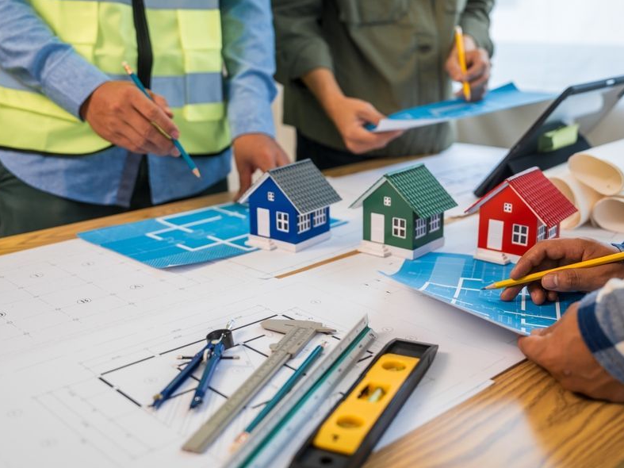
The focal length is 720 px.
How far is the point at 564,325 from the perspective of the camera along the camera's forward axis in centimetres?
72

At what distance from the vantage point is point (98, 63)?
1316 millimetres

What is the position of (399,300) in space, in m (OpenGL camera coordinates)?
(0.11, -0.09, -0.93)

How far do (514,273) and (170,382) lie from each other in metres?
0.43

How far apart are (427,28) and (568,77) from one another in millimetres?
675

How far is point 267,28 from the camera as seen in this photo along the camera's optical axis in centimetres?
155

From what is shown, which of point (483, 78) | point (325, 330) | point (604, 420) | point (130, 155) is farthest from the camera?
point (483, 78)

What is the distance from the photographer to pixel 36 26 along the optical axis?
1.23 m

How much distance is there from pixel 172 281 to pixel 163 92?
1.73ft

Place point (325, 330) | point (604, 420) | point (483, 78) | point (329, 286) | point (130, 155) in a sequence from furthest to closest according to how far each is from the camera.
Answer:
point (483, 78) → point (130, 155) → point (329, 286) → point (325, 330) → point (604, 420)

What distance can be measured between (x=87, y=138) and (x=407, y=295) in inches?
28.4

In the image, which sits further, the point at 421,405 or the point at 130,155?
the point at 130,155

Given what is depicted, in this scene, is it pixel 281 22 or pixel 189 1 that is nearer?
pixel 189 1

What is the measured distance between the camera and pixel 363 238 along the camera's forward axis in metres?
1.14

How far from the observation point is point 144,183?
1459 millimetres

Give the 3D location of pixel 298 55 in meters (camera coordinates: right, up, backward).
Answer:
(-0.03, 0.43, -1.70)

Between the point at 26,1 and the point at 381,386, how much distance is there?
1.00 m

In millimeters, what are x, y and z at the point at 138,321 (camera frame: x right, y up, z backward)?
(-209, -106, -871)

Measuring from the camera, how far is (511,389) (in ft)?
2.35

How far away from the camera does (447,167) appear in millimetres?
1691

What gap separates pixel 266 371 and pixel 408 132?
1173 millimetres

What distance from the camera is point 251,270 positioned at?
3.45 feet

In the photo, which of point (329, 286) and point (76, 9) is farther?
point (76, 9)
